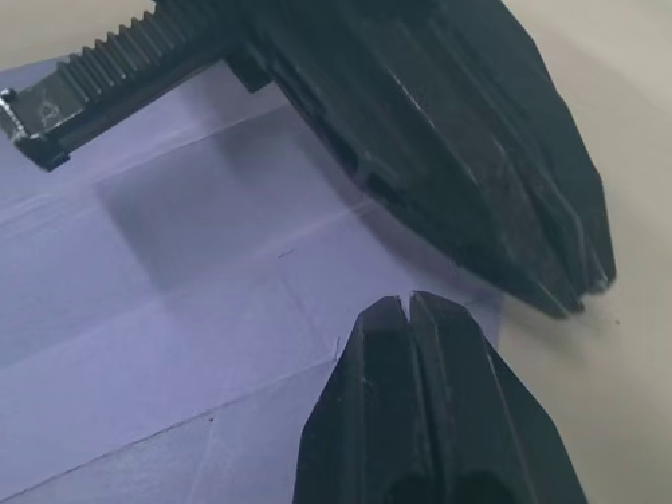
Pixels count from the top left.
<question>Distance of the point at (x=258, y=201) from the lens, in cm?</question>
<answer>Maybe 12.0 cm.</answer>
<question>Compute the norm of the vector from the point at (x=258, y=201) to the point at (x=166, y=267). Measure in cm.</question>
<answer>I'd say 2.4 cm.</answer>
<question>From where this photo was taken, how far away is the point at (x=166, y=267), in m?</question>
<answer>The point at (x=166, y=267) sits about 0.115 m away.</answer>
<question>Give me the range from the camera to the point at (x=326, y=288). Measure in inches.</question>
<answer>Close to 4.1 in.</answer>
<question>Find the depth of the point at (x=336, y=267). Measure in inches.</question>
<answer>4.3 in.</answer>
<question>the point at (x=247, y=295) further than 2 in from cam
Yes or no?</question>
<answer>Yes.</answer>
